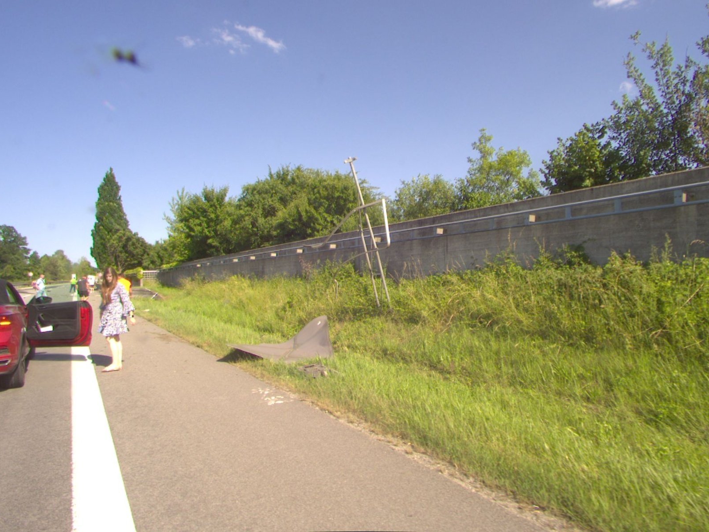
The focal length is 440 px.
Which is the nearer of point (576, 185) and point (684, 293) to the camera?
point (684, 293)

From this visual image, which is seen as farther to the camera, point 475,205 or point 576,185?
point 475,205

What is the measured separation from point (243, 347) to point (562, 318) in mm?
5609

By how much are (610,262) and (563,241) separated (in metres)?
0.94

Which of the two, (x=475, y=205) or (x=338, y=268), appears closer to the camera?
(x=475, y=205)

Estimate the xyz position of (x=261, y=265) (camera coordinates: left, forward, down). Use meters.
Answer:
(4.38, 20.49, 0.00)

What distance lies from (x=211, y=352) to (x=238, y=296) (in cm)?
967

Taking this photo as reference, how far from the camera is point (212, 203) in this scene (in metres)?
29.8

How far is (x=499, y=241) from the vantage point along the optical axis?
30.3 ft

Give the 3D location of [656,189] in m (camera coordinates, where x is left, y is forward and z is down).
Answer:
(-4.70, 6.74, -1.14)

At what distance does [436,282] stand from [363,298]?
2211 mm

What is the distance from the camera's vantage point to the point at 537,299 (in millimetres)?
7090

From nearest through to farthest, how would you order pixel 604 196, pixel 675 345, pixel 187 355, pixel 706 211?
pixel 675 345
pixel 706 211
pixel 604 196
pixel 187 355

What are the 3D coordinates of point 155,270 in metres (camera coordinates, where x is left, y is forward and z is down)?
(19.37, 42.66, 0.39)

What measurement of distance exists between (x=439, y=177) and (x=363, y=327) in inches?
193

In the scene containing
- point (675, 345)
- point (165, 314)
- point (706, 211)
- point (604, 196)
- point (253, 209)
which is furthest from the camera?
point (253, 209)

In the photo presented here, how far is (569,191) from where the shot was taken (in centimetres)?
956

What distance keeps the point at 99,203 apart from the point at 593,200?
203 feet

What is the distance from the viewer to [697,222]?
247 inches

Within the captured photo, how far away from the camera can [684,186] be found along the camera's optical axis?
6.44 m

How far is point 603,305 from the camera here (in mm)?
6294

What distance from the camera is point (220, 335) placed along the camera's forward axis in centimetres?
1054

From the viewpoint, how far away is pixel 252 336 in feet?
37.5
